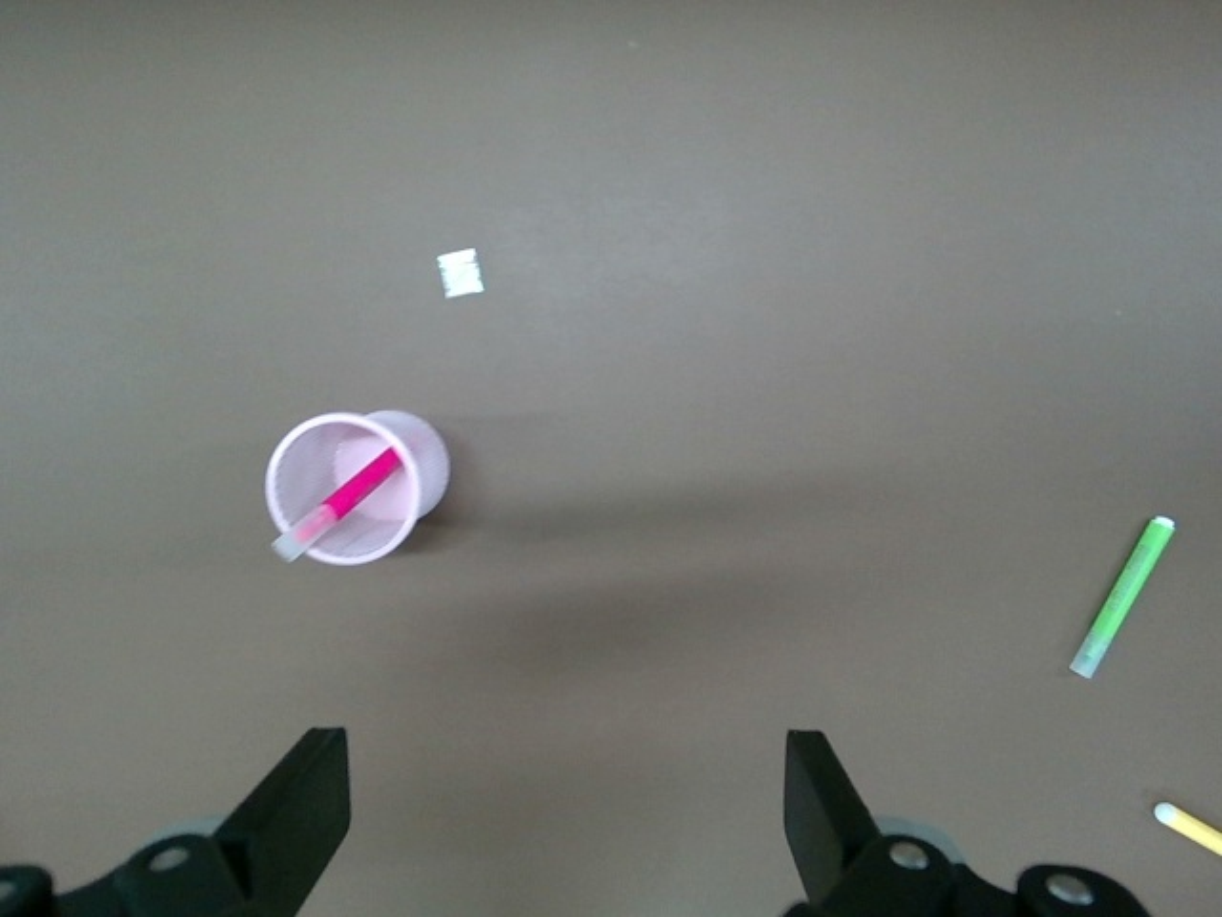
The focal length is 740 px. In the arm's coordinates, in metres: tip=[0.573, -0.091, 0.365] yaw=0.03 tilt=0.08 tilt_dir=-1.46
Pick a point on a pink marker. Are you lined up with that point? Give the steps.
Pink marker: at (325, 516)
Spot straight below the gripper: (599, 468)
Gap right in the picture ≈ -0.160 m
Gap up in the picture ≈ -0.009 m
Picture right, in the arm's axes = (cos(yaw), sin(yaw)) = (cos(0.03), sin(0.03)) = (1.000, 0.030)
Picture up, in the arm's axes = (-sin(yaw), cos(yaw)) = (-0.030, 1.000)
Move = gap right × picture right + gap up × picture up = -0.160 × (1.000, 0.030) + (-0.009) × (-0.030, 1.000) = (-0.160, -0.014) m
Goal = tip + move = (0.573, -0.091) + (-0.160, -0.014) = (0.413, -0.105) m
Distance to move = √((-0.160)² + (-0.014)²) = 0.161 m
Lined up (within 0.02 m)? 0.161 ≥ 0.02, so no
